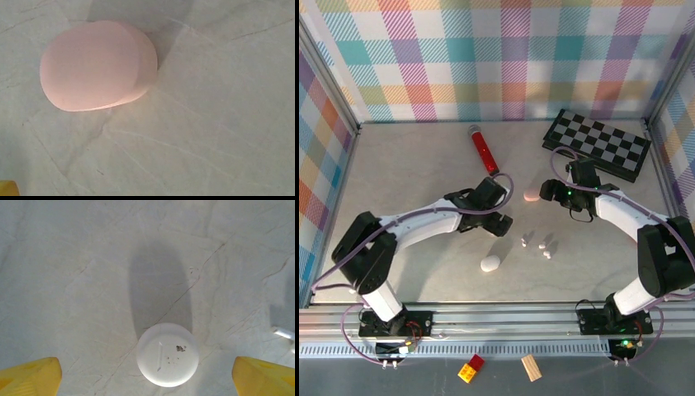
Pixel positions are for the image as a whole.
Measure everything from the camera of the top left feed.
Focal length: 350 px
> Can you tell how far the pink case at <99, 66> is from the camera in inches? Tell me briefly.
Depth: 6.4 inches.
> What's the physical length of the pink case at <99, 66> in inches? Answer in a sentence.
It's 2.4 inches long.
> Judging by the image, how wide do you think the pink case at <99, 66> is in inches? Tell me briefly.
Looks like 1.6 inches.
